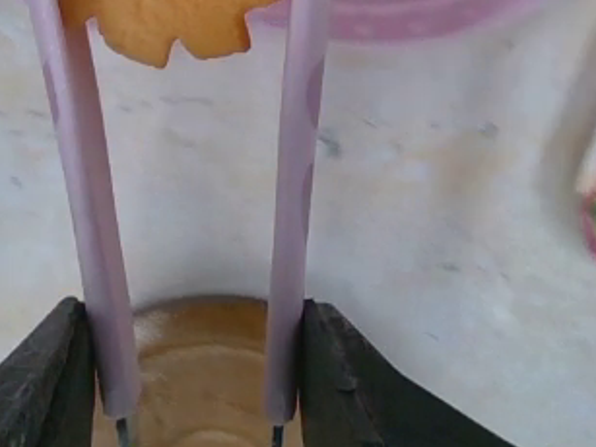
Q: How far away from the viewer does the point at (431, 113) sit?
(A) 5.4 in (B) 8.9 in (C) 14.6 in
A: B
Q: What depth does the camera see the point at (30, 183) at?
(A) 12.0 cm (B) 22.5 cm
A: B
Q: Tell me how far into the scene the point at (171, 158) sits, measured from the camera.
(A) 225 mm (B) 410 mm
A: A
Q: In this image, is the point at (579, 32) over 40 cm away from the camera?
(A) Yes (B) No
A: B
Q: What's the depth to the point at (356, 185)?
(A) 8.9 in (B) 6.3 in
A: A
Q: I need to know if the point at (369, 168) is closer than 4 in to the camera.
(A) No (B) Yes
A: A
